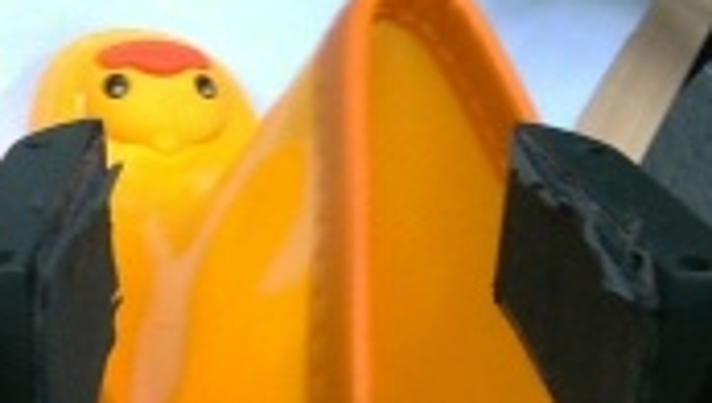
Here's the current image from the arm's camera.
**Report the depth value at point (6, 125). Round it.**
31 centimeters

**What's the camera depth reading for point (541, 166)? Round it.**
11 centimeters

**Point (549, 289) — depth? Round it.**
10 centimeters

